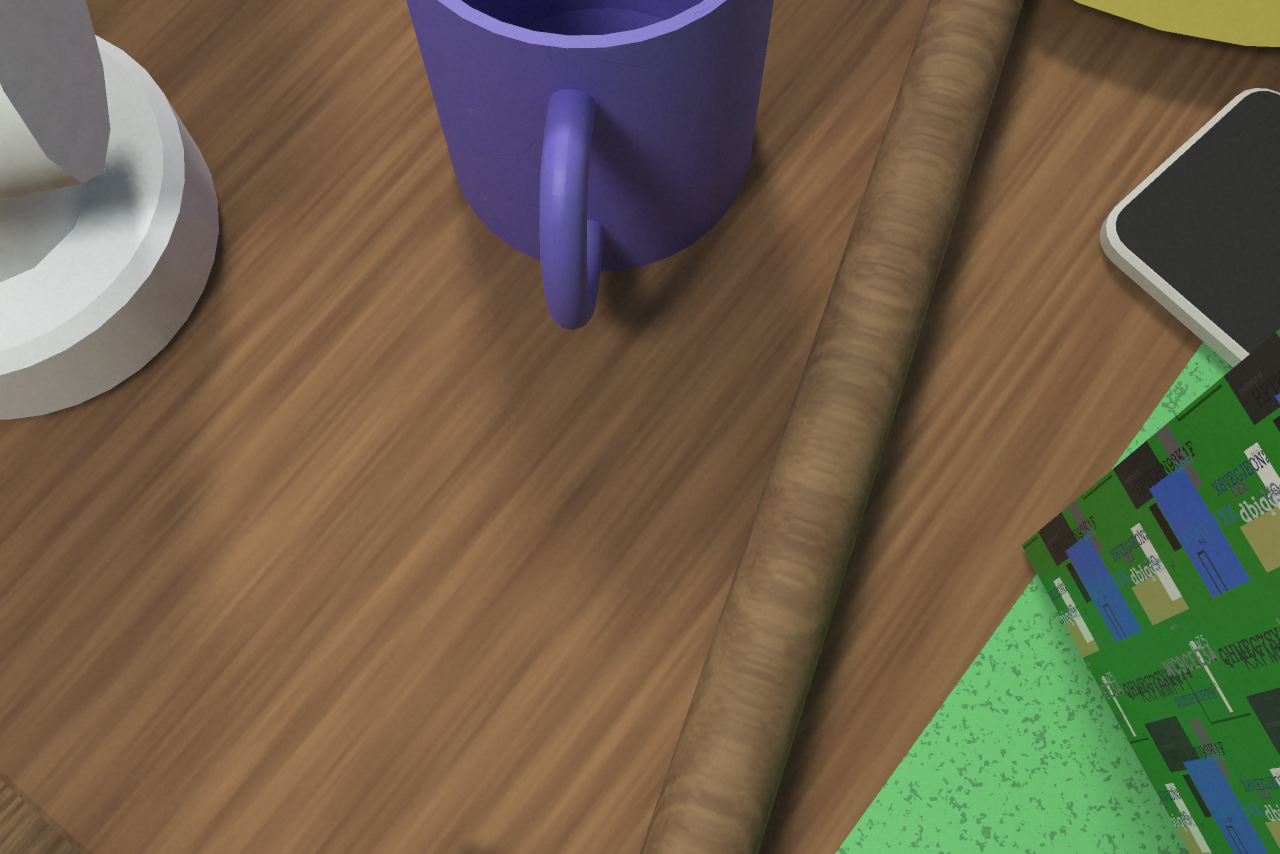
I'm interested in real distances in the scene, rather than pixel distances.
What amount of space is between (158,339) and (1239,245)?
0.941ft

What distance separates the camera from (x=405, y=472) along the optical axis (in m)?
0.327

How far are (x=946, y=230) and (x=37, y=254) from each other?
0.742 feet

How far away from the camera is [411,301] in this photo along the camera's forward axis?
34.3 cm

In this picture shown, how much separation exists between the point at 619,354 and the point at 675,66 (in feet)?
0.308

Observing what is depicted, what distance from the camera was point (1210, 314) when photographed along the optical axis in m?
0.331

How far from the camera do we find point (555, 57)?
254 millimetres

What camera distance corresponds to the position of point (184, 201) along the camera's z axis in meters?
0.321

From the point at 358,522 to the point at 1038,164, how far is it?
0.211 metres

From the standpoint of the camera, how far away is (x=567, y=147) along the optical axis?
25.8cm

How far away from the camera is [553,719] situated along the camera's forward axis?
307 millimetres

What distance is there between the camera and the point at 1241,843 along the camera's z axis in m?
0.267

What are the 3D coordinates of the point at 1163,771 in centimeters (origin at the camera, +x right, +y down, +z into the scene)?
(12.0, 7.9, 29.0)

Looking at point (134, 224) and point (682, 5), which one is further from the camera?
point (682, 5)

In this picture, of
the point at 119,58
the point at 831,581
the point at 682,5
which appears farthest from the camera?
the point at 682,5

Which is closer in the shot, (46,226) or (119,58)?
(46,226)

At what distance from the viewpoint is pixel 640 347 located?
33.8cm

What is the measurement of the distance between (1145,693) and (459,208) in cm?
21.5

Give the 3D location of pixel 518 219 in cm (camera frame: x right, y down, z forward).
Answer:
(-3.2, -5.4, 32.9)

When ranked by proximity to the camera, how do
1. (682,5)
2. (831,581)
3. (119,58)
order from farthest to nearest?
(682,5) → (119,58) → (831,581)

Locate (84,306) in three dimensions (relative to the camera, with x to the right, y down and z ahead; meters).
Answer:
(-0.134, -0.029, 0.305)
